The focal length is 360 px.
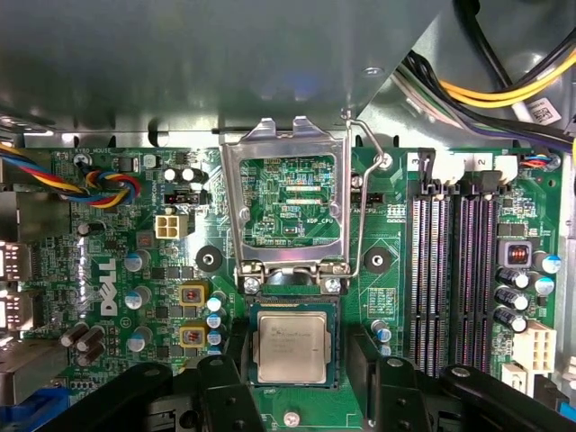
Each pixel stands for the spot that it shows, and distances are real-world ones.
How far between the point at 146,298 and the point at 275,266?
60 mm

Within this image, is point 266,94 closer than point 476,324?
Yes

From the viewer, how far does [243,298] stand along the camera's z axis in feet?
0.524

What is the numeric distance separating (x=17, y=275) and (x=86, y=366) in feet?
0.168

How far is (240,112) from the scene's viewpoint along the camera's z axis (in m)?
0.128

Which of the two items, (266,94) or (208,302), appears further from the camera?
(208,302)

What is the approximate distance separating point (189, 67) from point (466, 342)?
152 mm

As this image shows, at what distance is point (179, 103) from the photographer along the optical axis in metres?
0.117

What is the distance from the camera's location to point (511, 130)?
5.71 inches

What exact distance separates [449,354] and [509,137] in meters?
0.098

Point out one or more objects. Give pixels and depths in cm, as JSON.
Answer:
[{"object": "load plate", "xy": [234, 216], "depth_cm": 14.4}, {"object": "socket", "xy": [293, 300], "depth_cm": 15.6}, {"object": "cpu", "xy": [290, 342], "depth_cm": 15.4}]

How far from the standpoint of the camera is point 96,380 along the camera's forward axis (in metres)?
0.164

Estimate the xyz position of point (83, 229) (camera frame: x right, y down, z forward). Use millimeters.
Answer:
(-86, 3, 150)

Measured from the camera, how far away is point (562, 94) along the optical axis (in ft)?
0.529

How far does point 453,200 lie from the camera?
156mm

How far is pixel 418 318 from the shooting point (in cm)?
15.7

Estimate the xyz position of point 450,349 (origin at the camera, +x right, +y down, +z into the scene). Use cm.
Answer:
(7.4, 5.7, 15.9)
